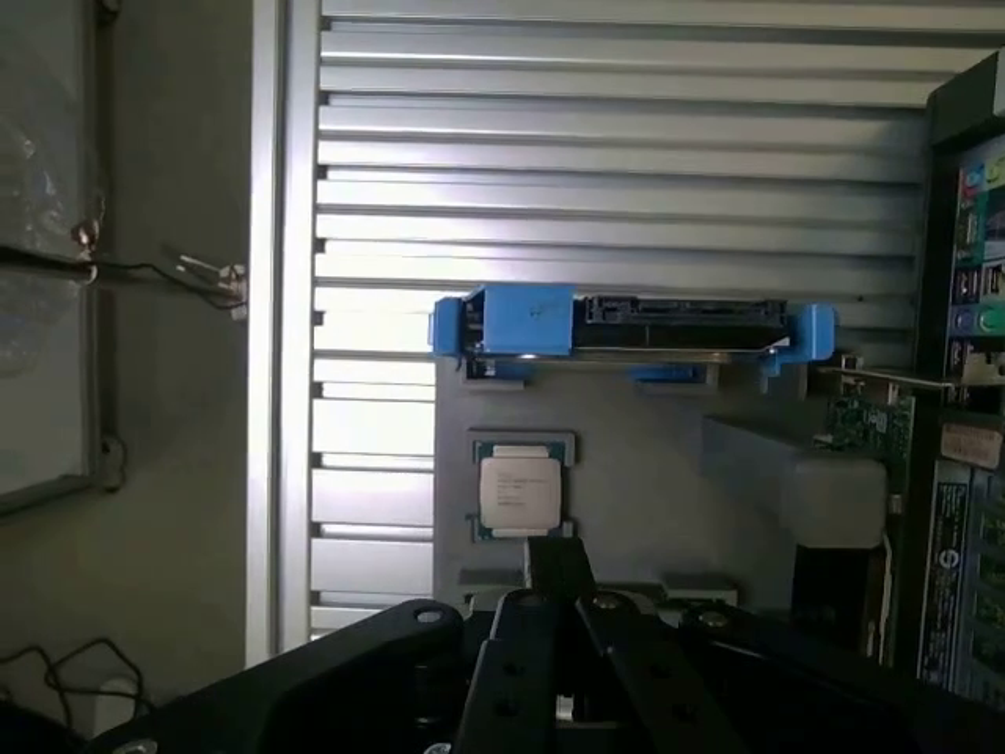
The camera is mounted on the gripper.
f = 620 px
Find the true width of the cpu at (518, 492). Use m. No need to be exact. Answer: I'd say 0.04 metres.
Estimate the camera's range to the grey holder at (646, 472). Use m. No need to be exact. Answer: Depth: 0.33 metres.
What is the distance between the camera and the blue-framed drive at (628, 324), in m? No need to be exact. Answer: 0.18 metres or so.
